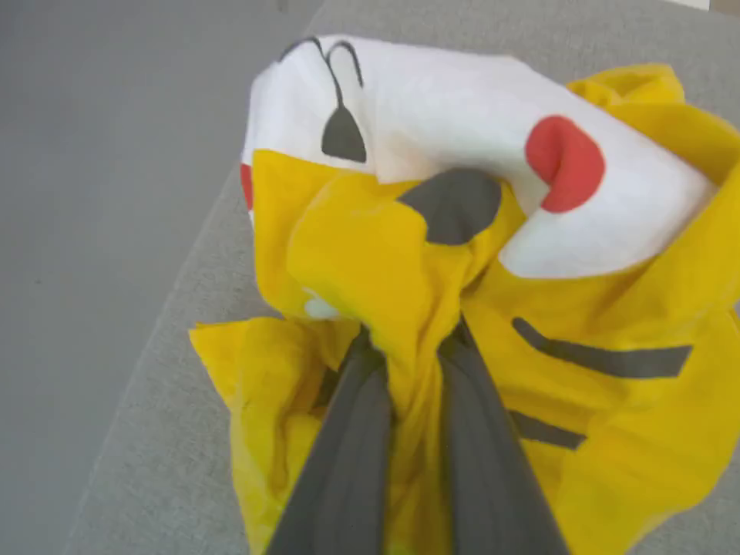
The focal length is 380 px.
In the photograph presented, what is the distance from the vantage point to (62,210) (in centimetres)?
69.0

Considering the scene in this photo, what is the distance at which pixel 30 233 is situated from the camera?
2.237 feet

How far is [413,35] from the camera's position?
0.22 metres

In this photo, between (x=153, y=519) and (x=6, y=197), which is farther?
(x=6, y=197)

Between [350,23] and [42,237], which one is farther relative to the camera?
[42,237]

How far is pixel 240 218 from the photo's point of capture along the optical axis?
0.21 metres

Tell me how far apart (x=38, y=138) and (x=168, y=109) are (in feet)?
0.90

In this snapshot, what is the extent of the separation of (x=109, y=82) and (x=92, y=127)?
4.06 inches

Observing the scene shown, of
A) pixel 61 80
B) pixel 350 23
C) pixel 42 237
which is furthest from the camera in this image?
pixel 61 80

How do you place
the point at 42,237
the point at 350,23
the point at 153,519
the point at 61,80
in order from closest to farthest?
the point at 153,519
the point at 350,23
the point at 42,237
the point at 61,80

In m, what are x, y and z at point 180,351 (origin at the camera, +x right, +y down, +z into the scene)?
(-0.094, 0.037, 0.197)

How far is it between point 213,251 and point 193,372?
64 millimetres

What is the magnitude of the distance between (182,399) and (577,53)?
269 mm

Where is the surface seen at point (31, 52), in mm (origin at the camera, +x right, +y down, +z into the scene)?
(-725, -480, 807)

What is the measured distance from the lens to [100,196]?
2.238ft

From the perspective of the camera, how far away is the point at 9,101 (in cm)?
78.0

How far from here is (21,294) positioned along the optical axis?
640 millimetres

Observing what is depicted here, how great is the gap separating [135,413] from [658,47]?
13.03 inches

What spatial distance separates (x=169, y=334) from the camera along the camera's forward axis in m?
0.20

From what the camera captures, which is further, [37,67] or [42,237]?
[37,67]

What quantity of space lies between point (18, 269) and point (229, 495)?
72.8 cm

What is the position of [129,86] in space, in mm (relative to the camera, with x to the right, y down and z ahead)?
(-462, -368, 736)

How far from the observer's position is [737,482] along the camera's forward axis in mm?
122
